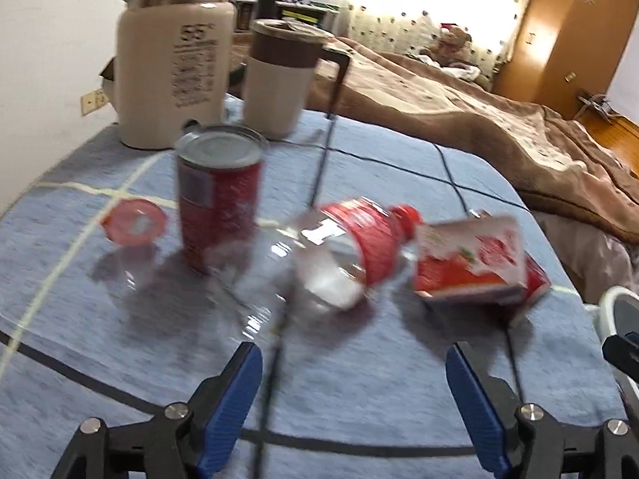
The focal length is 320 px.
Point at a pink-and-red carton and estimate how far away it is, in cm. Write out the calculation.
Position in the image: (467, 258)
Edges: (469, 302), (472, 215)
Size in the image = √((472 − 469)² + (302 − 215)²) = 87 px
True size ≈ 5.6 cm
Distance = focal length × true size / size in the image = 320 × 5.6 / 87 = 20.6 cm
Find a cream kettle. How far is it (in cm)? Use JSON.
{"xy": [174, 70], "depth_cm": 23.9}
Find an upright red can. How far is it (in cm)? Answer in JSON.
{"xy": [219, 198], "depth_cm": 15.0}
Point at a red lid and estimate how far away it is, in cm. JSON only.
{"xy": [134, 221], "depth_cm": 16.6}
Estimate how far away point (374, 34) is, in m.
2.139
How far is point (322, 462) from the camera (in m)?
0.131
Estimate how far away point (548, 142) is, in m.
1.373
